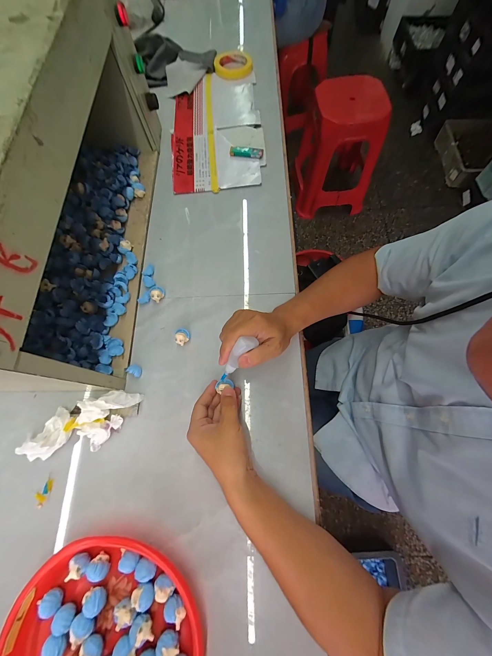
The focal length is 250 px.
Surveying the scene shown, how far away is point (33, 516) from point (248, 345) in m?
0.43

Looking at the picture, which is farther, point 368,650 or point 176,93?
point 176,93

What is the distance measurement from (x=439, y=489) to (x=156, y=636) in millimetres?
395

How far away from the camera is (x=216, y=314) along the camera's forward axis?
476mm

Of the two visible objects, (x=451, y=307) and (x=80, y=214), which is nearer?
(x=451, y=307)

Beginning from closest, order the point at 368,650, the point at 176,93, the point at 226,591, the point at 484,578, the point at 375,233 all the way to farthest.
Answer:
the point at 484,578
the point at 368,650
the point at 226,591
the point at 176,93
the point at 375,233

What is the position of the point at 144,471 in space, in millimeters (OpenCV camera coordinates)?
(-161, 229, 395)

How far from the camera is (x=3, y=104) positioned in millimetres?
258

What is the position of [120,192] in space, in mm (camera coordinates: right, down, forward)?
(-275, -295, 541)

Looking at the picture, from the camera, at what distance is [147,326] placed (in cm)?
47.5

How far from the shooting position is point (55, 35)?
11.76 inches

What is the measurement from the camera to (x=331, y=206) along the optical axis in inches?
52.11

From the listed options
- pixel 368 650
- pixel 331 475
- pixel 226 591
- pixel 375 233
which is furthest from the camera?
pixel 375 233

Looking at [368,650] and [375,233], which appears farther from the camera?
[375,233]

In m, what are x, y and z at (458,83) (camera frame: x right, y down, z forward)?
(1.059, -1.219, 1.238)

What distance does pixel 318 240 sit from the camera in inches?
53.11

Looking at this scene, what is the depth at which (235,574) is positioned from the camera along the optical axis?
35.8 cm

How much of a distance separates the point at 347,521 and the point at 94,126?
1436 mm

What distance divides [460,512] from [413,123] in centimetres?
202.6

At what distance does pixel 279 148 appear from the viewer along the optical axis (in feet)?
1.95

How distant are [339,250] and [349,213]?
23.7 cm

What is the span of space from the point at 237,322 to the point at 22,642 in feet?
1.66

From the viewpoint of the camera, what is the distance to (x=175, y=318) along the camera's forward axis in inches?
18.87
